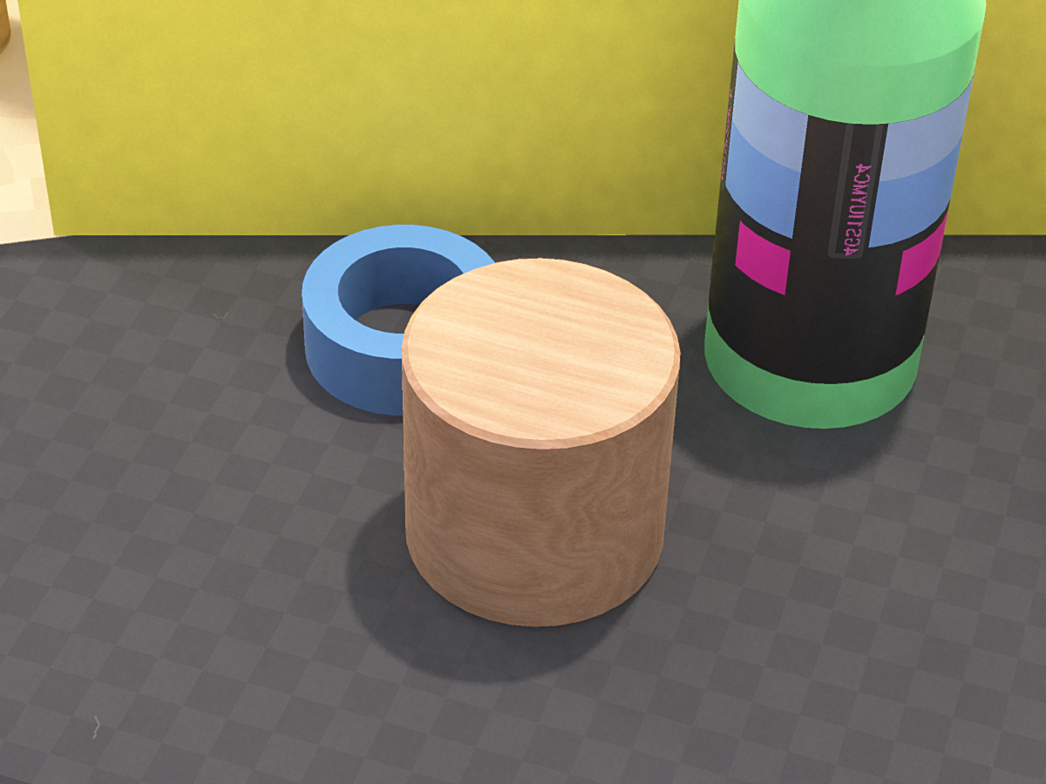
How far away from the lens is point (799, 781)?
49.2 centimetres

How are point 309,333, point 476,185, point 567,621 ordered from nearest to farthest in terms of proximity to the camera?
1. point 567,621
2. point 309,333
3. point 476,185

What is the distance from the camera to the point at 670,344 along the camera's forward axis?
0.502 metres

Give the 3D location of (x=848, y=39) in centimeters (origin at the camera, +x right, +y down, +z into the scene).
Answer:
(6.8, -7.4, 49.2)

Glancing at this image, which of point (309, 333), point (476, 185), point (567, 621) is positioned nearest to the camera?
point (567, 621)

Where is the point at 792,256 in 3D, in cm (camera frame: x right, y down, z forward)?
(6.2, -3.1, 53.4)

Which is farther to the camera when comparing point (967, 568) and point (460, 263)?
point (460, 263)

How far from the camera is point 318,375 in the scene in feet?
1.884

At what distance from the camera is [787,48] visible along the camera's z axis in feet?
1.637

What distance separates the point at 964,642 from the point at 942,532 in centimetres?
3.3

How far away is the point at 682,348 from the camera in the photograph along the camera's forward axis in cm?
58.8

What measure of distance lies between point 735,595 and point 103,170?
0.199m

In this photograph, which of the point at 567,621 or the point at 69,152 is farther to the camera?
the point at 69,152

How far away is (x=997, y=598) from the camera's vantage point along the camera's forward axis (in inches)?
20.87

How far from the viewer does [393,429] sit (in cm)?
56.5

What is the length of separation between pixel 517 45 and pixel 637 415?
129 millimetres

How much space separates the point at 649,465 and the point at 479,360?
43mm

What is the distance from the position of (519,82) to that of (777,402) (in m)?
0.103

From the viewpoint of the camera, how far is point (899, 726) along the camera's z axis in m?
0.503

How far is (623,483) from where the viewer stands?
0.496 m

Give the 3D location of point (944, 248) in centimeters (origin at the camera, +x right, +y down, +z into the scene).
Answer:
(11.1, -3.8, 61.8)

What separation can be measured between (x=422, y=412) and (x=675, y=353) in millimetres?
56
